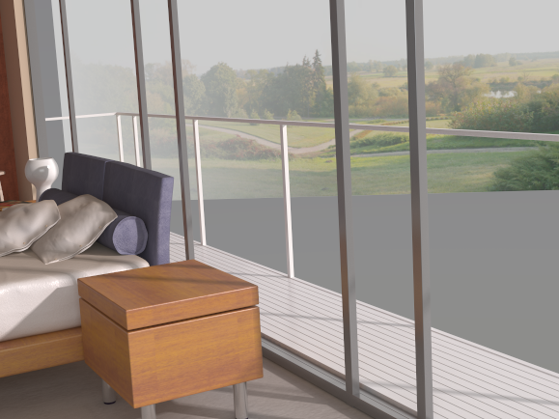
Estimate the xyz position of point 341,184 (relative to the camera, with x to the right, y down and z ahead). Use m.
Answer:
(0.25, -0.10, 3.46)

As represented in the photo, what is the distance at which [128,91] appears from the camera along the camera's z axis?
2493 cm

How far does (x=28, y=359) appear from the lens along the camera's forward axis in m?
3.66

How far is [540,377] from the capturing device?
365 centimetres

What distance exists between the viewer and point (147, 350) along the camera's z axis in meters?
3.22

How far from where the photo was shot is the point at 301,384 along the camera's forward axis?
3884mm

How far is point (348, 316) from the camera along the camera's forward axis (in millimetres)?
3542

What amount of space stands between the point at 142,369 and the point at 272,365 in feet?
3.48

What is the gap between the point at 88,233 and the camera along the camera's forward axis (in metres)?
4.14

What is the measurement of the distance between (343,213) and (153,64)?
2197 cm

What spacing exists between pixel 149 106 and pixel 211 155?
2.36 m

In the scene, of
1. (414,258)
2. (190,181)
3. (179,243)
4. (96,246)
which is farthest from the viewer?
(190,181)

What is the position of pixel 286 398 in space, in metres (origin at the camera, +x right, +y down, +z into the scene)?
(0.03, 0.82, 3.73)

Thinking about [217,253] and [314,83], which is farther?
[314,83]

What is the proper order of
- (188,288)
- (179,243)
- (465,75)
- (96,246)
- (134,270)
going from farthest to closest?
(465,75)
(179,243)
(96,246)
(134,270)
(188,288)

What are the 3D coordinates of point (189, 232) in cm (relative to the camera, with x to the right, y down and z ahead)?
(-53, 13, 501)

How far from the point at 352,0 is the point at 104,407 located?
2098 cm

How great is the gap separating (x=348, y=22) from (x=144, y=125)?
62.4 feet

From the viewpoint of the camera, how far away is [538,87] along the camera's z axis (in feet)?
75.6

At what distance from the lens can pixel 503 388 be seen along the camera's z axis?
3.55m

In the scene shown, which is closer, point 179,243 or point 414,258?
point 414,258

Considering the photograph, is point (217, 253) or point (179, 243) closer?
point (217, 253)

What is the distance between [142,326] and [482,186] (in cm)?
2143
